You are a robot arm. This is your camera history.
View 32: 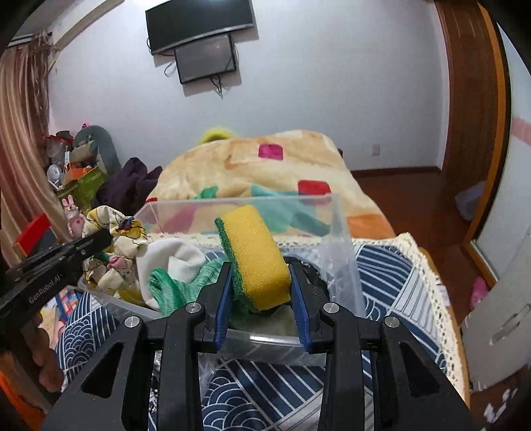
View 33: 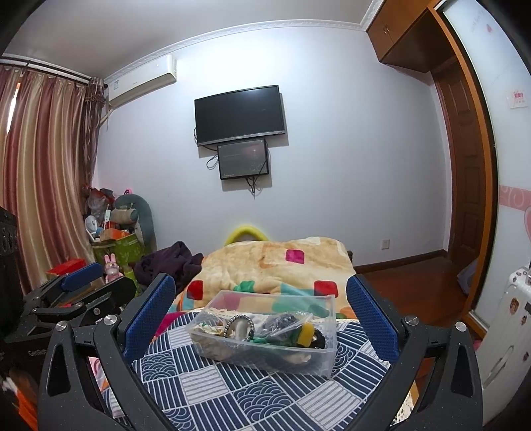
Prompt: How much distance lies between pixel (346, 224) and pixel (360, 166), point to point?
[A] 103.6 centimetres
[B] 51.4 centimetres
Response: [B]

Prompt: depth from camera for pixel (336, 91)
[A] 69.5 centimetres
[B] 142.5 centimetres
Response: [B]

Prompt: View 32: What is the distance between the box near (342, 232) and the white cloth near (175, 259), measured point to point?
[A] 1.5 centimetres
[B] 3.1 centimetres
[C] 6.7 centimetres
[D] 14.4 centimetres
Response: [D]

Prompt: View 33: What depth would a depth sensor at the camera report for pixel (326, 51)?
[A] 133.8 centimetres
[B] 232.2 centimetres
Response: [A]

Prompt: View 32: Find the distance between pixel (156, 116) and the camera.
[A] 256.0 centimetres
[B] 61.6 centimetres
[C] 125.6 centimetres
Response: [C]

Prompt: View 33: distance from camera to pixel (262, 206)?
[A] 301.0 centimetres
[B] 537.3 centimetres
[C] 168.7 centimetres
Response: [C]

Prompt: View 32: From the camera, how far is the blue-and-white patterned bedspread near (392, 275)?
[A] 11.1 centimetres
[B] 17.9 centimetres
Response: [B]

